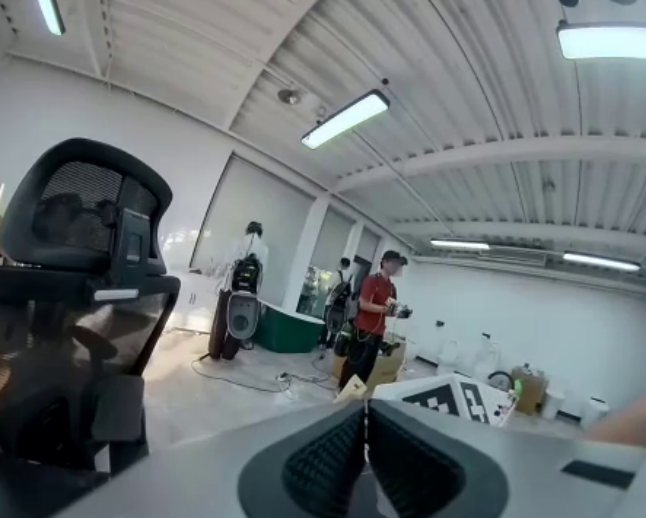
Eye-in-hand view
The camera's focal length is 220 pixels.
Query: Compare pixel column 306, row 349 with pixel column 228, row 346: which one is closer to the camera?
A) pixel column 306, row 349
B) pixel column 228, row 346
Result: B) pixel column 228, row 346
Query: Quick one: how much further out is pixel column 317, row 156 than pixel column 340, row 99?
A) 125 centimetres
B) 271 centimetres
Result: A) 125 centimetres
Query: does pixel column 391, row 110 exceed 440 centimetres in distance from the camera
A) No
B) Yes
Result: A) No
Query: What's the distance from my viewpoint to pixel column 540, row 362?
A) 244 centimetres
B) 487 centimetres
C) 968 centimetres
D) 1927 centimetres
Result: A) 244 centimetres
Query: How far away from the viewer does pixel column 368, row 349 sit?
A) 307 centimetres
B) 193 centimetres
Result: B) 193 centimetres
